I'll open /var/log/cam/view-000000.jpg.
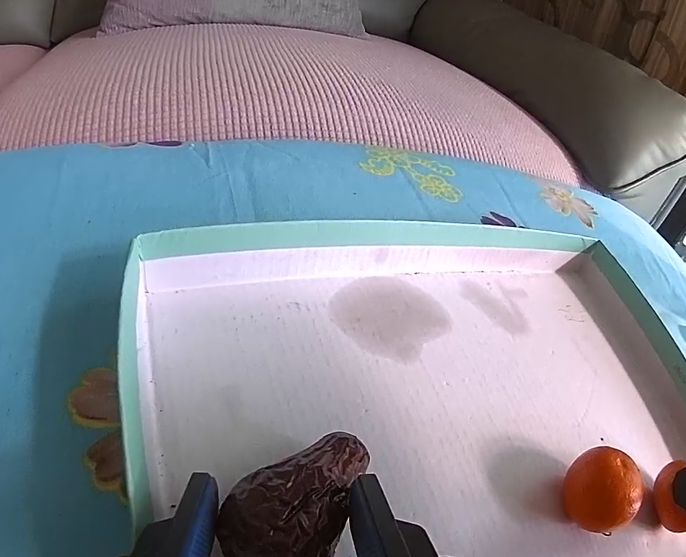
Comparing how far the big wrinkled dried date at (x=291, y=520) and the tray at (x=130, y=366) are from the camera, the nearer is the big wrinkled dried date.
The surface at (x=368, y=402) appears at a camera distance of 16.3 cm.
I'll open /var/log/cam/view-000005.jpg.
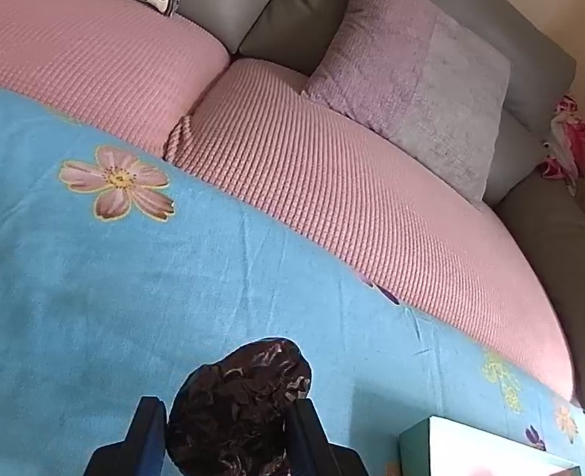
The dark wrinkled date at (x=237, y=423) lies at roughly 10.3 cm from the camera.
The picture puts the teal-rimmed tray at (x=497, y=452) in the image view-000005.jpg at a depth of 31.6 cm.
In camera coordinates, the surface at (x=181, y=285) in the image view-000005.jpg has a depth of 26.4 cm.
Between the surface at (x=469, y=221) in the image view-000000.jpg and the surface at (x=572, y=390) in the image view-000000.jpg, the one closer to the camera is the surface at (x=572, y=390) in the image view-000000.jpg.
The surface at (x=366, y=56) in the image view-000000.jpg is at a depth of 53.4 cm.
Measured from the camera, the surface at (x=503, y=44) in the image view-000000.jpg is 65.5 cm away.
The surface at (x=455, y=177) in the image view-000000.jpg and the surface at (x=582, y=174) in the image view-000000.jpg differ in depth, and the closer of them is the surface at (x=455, y=177) in the image view-000000.jpg.
